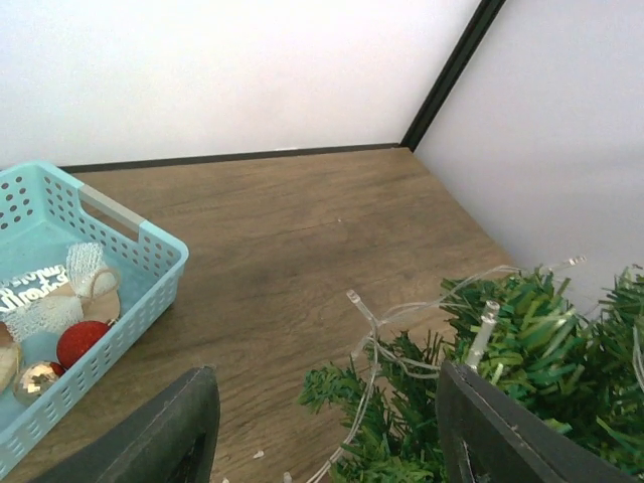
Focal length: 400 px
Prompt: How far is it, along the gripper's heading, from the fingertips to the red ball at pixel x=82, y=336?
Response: The along-axis distance from the fingertips to the red ball at pixel x=82, y=336 works out to 0.214 m.

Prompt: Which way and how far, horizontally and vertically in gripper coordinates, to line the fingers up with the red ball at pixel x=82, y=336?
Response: The sideways and vertical offset from the gripper's axis to the red ball at pixel x=82, y=336 is 0.222 m to the left and 0.152 m down.

